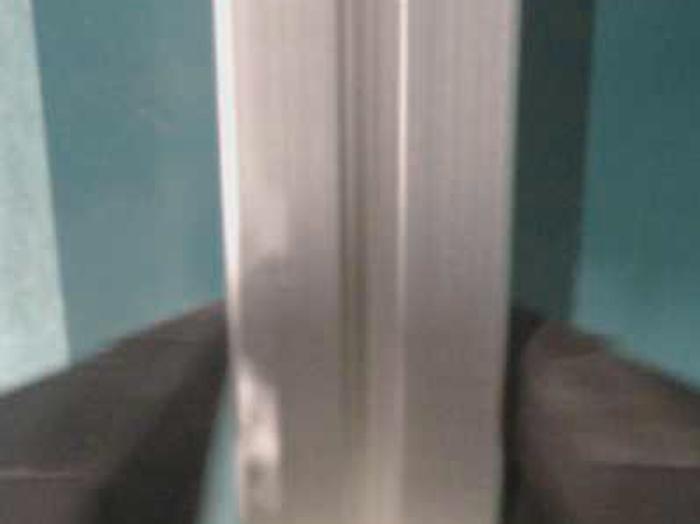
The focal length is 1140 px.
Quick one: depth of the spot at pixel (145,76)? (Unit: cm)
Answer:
16.6 cm
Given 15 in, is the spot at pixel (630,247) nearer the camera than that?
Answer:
Yes
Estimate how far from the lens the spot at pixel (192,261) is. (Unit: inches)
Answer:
6.9 in
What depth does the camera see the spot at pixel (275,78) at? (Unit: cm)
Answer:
12.0 cm
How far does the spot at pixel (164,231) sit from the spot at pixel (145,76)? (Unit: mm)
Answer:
23 mm
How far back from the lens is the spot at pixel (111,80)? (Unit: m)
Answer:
0.166 m
